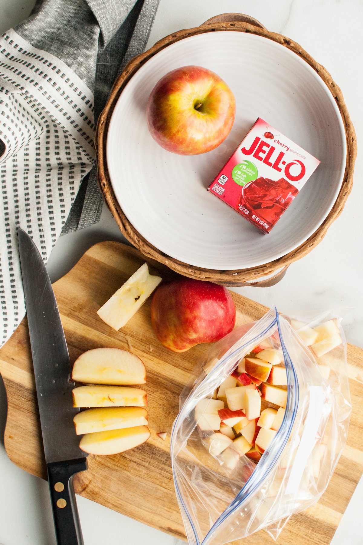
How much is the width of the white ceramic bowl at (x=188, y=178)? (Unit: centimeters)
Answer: 23.1cm
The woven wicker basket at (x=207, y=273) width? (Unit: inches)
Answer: Around 9.8in across.
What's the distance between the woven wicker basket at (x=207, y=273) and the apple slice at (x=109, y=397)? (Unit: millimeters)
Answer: roughly 158mm
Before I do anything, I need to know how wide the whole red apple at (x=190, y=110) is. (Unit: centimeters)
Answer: It measures about 7.9cm.
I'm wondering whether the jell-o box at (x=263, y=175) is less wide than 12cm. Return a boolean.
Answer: True
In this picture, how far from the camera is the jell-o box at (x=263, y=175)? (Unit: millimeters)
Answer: It's 494mm away.
